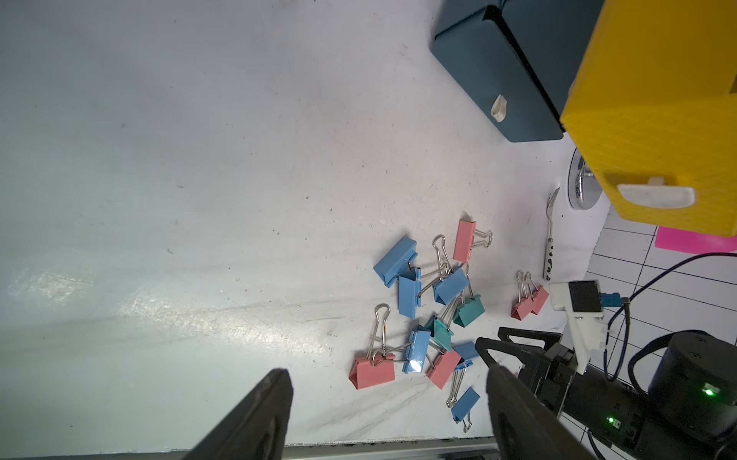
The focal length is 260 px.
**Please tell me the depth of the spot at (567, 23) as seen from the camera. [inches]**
About 7.5 inches.

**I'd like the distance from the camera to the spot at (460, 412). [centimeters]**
About 42.0 centimeters.

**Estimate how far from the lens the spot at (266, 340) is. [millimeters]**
About 223 millimeters.

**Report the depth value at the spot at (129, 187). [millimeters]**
About 156 millimeters.

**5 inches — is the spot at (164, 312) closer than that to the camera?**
No.

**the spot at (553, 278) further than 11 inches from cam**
Yes.

